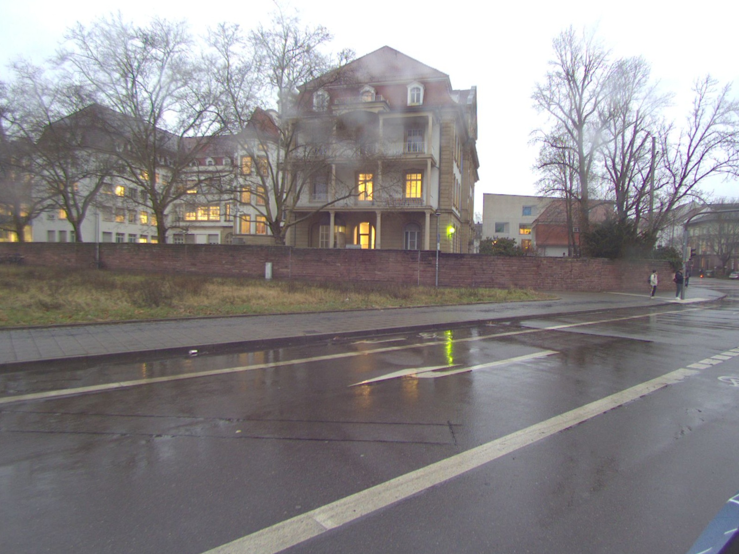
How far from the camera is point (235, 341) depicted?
888 centimetres

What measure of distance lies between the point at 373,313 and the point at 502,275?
1906 centimetres

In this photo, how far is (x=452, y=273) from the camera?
3051 cm

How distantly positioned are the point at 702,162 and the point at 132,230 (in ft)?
228

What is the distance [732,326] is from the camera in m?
13.7

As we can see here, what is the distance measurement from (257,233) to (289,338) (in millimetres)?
62011

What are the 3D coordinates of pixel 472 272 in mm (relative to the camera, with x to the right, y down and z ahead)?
(6820, -320, 30486)

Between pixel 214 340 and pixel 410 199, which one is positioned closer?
pixel 214 340

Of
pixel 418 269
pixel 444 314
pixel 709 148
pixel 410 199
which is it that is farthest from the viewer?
pixel 410 199

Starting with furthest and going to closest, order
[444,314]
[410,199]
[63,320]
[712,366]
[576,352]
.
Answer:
[410,199]
[444,314]
[63,320]
[576,352]
[712,366]

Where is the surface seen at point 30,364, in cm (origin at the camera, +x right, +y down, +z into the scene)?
(-495, 124, 682)

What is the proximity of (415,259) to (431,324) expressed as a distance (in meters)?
18.6

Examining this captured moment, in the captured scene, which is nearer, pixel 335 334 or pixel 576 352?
pixel 576 352

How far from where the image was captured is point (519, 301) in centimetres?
1933

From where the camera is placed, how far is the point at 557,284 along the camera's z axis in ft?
102

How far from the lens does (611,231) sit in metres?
32.1

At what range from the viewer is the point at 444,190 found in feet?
140

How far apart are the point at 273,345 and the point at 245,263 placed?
85.1 feet

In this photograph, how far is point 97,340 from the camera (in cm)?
831

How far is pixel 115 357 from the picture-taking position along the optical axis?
7521 millimetres

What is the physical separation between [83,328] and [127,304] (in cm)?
272

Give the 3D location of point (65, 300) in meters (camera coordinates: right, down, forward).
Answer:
(-7.29, 0.54, 11.17)

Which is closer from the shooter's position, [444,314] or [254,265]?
[444,314]
